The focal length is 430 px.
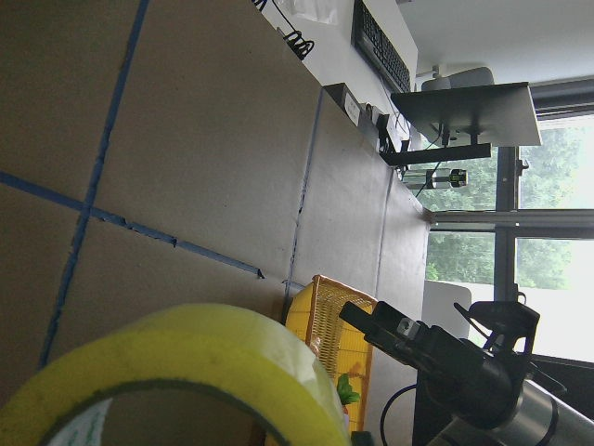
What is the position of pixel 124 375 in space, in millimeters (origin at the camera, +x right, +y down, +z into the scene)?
(-49, 43, 123)

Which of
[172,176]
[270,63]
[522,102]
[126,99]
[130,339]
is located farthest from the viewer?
[522,102]

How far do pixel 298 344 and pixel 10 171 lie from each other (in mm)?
371

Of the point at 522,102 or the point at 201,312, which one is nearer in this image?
the point at 201,312

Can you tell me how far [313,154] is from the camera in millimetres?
867

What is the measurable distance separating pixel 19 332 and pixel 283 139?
0.507 metres

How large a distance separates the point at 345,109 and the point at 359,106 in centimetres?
12.1

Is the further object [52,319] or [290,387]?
[52,319]

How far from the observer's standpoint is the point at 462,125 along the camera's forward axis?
48.75 inches

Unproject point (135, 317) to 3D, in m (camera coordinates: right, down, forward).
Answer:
(-0.192, 0.109, 0.514)

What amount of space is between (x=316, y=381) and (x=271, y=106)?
2.164 ft

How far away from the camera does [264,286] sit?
2.409ft

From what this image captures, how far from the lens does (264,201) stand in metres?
0.731

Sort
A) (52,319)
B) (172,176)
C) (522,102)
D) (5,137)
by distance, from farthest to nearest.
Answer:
1. (522,102)
2. (172,176)
3. (52,319)
4. (5,137)

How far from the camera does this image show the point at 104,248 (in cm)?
47.7

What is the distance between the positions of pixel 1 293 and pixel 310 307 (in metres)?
0.450

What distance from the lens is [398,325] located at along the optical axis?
0.461 m

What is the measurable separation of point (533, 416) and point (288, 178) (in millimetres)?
520

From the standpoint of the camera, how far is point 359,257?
1.074m

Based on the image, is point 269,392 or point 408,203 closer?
point 269,392

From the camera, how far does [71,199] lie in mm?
446

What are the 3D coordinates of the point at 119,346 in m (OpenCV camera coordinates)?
(-0.051, 0.034, 0.123)

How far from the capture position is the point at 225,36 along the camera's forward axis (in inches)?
25.10
